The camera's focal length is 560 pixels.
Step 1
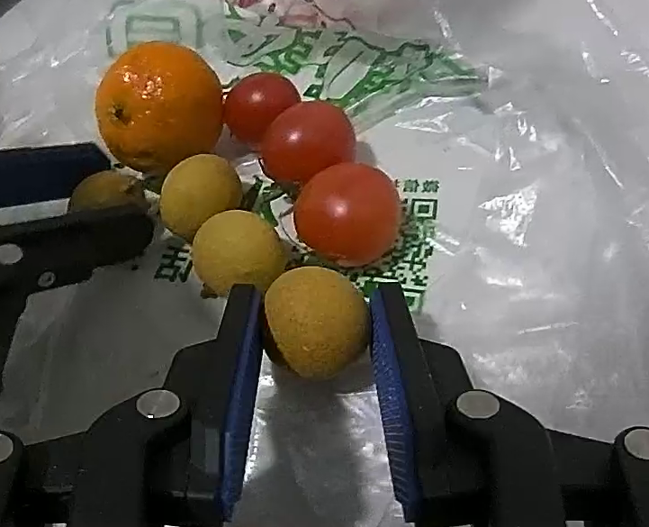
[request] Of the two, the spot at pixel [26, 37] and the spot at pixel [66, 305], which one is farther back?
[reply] It's the spot at pixel [26, 37].
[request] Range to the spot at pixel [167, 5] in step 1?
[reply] About 20.7cm from the camera.
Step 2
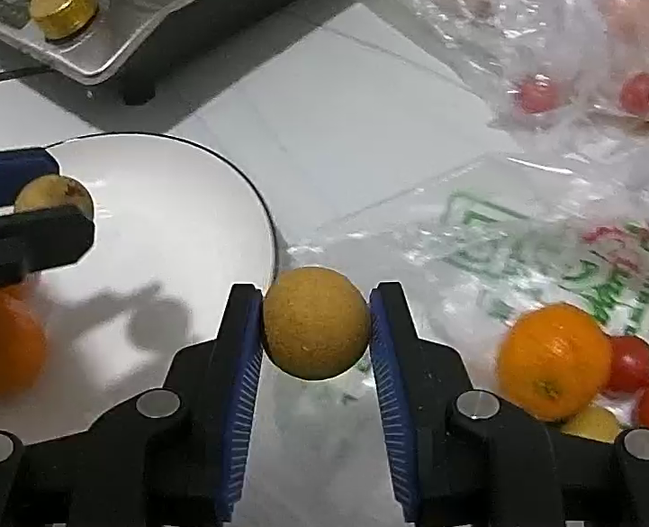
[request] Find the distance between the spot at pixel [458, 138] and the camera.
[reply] Looks like 32.2cm.
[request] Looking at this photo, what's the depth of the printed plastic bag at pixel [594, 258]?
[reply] About 24.4cm from the camera.
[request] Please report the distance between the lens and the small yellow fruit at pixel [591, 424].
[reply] Around 18.5cm.
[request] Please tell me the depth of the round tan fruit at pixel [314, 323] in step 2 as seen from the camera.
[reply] 11.4cm, roughly.
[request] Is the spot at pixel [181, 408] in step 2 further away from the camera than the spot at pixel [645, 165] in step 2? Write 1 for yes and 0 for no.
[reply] 0
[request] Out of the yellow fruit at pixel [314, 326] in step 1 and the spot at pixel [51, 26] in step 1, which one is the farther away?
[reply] I'd go with the spot at pixel [51, 26] in step 1.
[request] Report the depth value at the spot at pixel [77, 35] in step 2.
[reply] That's 27.7cm.
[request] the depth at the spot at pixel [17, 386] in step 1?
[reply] 14.9cm.
